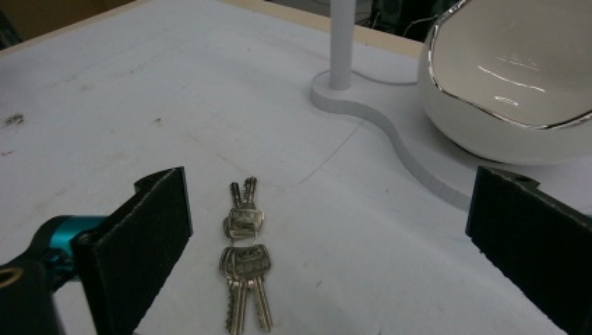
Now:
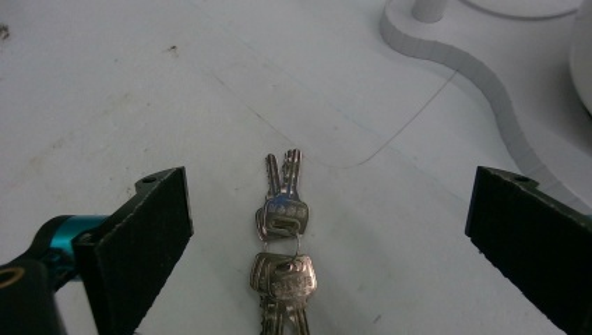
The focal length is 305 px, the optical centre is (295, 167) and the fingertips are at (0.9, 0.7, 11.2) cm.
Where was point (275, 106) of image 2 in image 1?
[236, 151]
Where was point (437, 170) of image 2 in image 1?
[357, 182]
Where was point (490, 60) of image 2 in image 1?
[383, 110]
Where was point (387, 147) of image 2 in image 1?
[319, 170]
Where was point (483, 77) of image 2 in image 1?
[381, 121]
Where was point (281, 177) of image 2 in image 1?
[242, 195]
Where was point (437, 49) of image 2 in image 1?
[349, 106]
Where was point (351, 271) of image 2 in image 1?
[297, 253]
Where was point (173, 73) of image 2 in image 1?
[158, 136]
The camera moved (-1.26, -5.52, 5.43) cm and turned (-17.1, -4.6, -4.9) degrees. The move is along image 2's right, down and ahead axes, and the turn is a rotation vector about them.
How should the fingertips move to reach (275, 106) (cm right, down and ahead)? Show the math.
In image 1: (236, 151)
Lens distortion: small
With the camera's turn undone = (236, 151) rotated by (17.1, 4.6, 4.9) degrees = (264, 52)
Disparity in y = 52 - 106 = -54 px
Pixels from centre = 52 - 167 = -115 px
Depth = (focal length * move down - pixels from centre * move ahead) / disparity = (305 * (-5.52) - (-115) * 5.43) / (-54) = (-1683.6 - (-624.45)) / (-54) = -1059.15 / (-54) = 19.6 cm
Right of the camera = (x - centre x) * depth / focal length = (275 - 295) * 19.6 / 305 = -1.3 cm
Down from the camera = (y - centre y) * depth / focal length = (106 - 167) * 19.6 / 305 = -3.9 cm
From the fingertips = (right, down, depth) - fingertips = (-1.3, -3.9, 19.6) - (0.9, 0.7, 11.2) = (-2.2, -4.6, 8.4) cm
Between the fingers? no
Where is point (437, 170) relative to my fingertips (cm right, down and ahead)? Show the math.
In image 1: (357, 182)
Lens distortion: small
With the camera's turn undone = (357, 182) rotated by (17.1, 4.6, 4.9) degrees = (388, 95)
Disparity in y = 95 - 170 = -75 px
Pixels from centre = 95 - 167 = -72 px
Depth = (focal length * move down - pixels from centre * move ahead) / disparity = (305 * (-5.52) - (-72) * 5.43) / (-75) = (-1683.6 - (-390.96)) / (-75) = -1292.64 / (-75) = 17.2 cm
Right of the camera = (x - centre x) * depth / focal length = (437 - 295) * 17.2 / 305 = 8.0 cm
Down from the camera = (y - centre y) * depth / focal length = (170 - 167) * 17.2 / 305 = 0.2 cm
From the fingertips = (right, down, depth) - fingertips = (8.0, 0.2, 17.2) - (0.9, 0.7, 11.2) = (7.1, -0.5, 6.0) cm
Between the fingers? no
